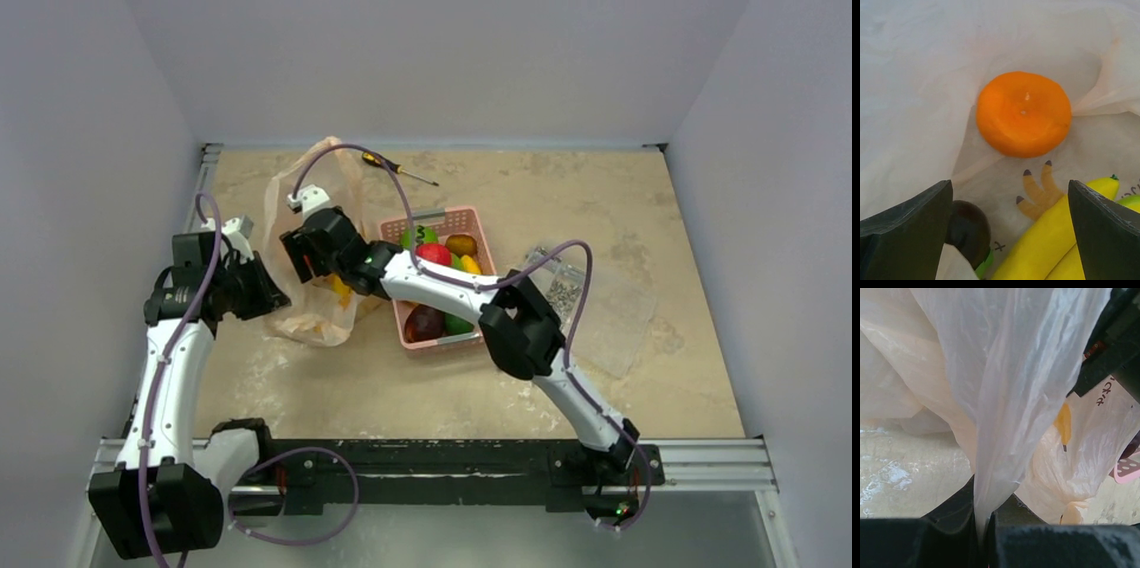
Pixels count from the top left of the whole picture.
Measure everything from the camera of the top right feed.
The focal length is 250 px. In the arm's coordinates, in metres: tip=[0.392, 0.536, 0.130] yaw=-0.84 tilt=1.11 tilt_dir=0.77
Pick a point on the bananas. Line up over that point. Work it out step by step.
Bananas: pixel (1052, 239)
Going straight down, the gripper lands at: (1018, 201)
Gap right in the image ~ 0.029 m
Gap up in the image ~ -0.033 m
Image right, in the arm's axes = (cos(yaw), sin(yaw)) = (cos(-0.84), sin(-0.84)) = (0.667, -0.745)
Image up, in the arm's axes = (-sin(yaw), cos(yaw)) = (0.745, 0.667)
Move = gap right * image right + gap up * image up = 0.029 * (0.667, -0.745) + (-0.033) * (0.745, 0.667) = (-0.005, -0.044) m
Goal = tip + move = (0.392, 0.536) + (-0.005, -0.044) = (0.387, 0.492) m
Distance to move = sqrt((-0.005)**2 + (-0.044)**2) = 0.044 m
Lined up already (within 0.02 m)? 0.044 >= 0.02, so no
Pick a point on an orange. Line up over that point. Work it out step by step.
Orange: pixel (1024, 122)
Going straight down, the gripper lands at: (1018, 201)
Gap right in the image ~ 0.007 m
Gap up in the image ~ 0.073 m
Image right, in the arm's axes = (cos(yaw), sin(yaw)) = (cos(-0.84), sin(-0.84)) = (0.667, -0.745)
Image up, in the arm's axes = (-sin(yaw), cos(yaw)) = (0.745, 0.667)
Move = gap right * image right + gap up * image up = 0.007 * (0.667, -0.745) + 0.073 * (0.745, 0.667) = (0.059, 0.043) m
Goal = tip + move = (0.392, 0.536) + (0.059, 0.043) = (0.451, 0.579) m
Distance to move = sqrt(0.059**2 + 0.043**2) = 0.073 m
Lined up already (within 0.02 m)? 0.073 >= 0.02, so no
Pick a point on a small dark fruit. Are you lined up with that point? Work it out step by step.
Small dark fruit: pixel (969, 230)
Going straight down, the gripper lands at: (1018, 201)
Gap right in the image ~ -0.035 m
Gap up in the image ~ -0.026 m
Image right, in the arm's axes = (cos(yaw), sin(yaw)) = (cos(-0.84), sin(-0.84)) = (0.667, -0.745)
Image up, in the arm's axes = (-sin(yaw), cos(yaw)) = (0.745, 0.667)
Move = gap right * image right + gap up * image up = -0.035 * (0.667, -0.745) + (-0.026) * (0.745, 0.667) = (-0.043, 0.009) m
Goal = tip + move = (0.392, 0.536) + (-0.043, 0.009) = (0.349, 0.545) m
Distance to move = sqrt((-0.043)**2 + 0.009**2) = 0.044 m
Lined up (within 0.02 m)? 0.044 >= 0.02, so no
